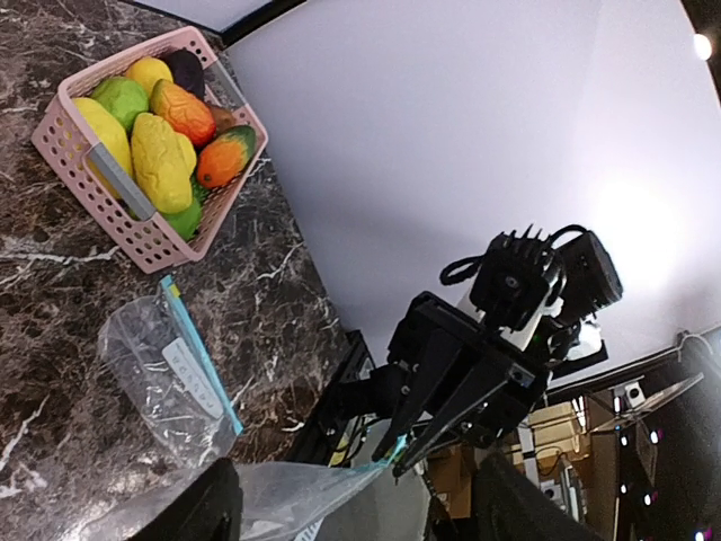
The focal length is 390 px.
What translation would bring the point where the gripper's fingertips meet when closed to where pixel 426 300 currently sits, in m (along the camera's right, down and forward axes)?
(0.045, -0.036, 0.149)

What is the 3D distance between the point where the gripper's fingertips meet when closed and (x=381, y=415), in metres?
0.534

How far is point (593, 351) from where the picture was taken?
0.455 m

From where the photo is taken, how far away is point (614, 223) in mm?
646

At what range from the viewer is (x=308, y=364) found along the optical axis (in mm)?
618

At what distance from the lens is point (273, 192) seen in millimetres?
690

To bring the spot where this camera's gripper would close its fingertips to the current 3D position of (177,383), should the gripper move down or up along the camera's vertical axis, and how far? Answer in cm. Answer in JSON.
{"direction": "down", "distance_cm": 5.4}

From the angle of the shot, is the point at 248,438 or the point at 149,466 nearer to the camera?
the point at 149,466

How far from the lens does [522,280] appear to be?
170 mm

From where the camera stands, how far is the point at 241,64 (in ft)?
2.484

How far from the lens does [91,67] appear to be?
0.257m

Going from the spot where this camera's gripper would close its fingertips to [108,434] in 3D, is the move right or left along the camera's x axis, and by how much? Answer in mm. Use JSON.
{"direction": "left", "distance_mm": 213}

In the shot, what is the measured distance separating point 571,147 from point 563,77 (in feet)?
0.452

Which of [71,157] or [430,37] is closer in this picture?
[71,157]

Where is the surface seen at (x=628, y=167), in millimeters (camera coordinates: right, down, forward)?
(546, -206, 606)

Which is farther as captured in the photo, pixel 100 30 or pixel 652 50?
pixel 652 50

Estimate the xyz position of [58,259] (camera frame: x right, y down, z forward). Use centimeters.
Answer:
(-26.0, -1.1, 27.6)

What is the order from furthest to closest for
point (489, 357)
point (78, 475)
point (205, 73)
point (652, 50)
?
point (652, 50), point (205, 73), point (78, 475), point (489, 357)

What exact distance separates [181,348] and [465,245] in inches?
22.56

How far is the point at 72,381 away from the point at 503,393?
1.077 ft

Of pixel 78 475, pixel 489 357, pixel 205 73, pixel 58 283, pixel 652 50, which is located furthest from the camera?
pixel 652 50

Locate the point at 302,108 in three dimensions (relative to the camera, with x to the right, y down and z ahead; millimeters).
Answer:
(-100, -340, 754)

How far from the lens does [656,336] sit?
2.211 ft

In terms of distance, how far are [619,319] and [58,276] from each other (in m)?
0.940

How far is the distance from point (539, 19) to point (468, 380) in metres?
0.727

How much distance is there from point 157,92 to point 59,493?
38.3 cm

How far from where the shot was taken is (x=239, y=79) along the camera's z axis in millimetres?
768
